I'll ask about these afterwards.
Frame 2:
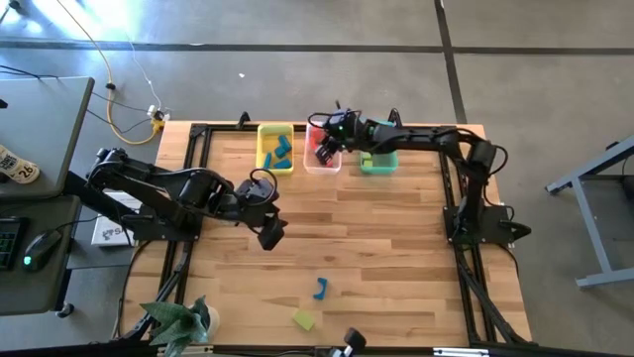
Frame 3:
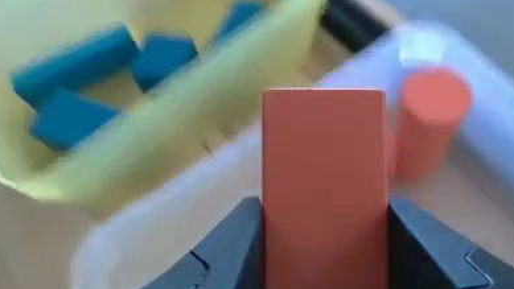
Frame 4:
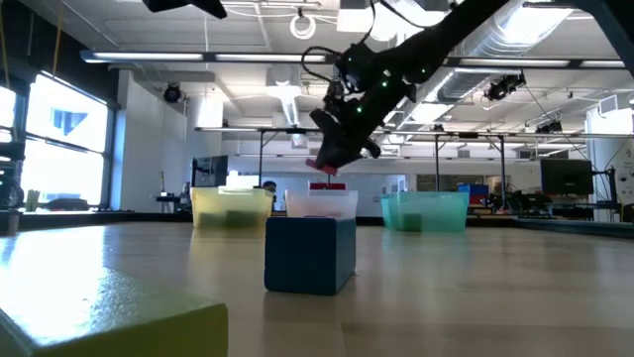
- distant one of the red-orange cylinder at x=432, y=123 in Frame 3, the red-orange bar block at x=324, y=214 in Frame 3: red-orange cylinder
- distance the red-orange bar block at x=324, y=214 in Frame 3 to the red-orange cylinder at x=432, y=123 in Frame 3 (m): 0.104
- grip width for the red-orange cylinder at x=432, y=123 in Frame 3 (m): 0.026
